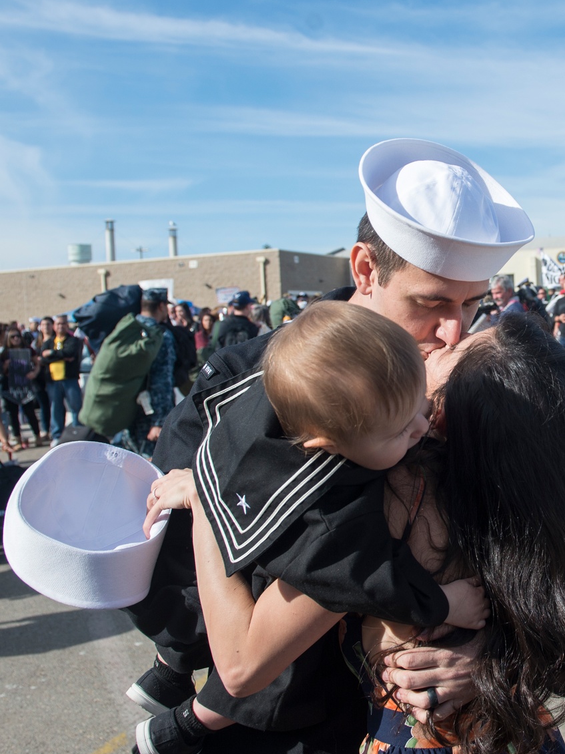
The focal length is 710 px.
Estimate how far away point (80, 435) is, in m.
5.387
